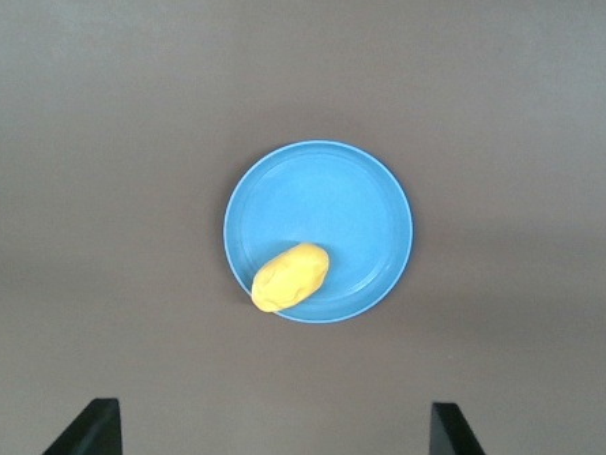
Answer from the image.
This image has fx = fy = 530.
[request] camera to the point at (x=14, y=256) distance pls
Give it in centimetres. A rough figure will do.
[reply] 59 centimetres
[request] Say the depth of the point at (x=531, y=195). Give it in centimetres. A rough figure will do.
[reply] 56 centimetres
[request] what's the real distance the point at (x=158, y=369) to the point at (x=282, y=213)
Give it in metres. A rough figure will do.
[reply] 0.24 metres
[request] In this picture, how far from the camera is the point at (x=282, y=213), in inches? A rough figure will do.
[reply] 22 inches
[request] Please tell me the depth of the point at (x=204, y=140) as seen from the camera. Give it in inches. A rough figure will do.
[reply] 22 inches
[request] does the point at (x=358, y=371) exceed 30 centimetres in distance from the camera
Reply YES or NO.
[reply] YES
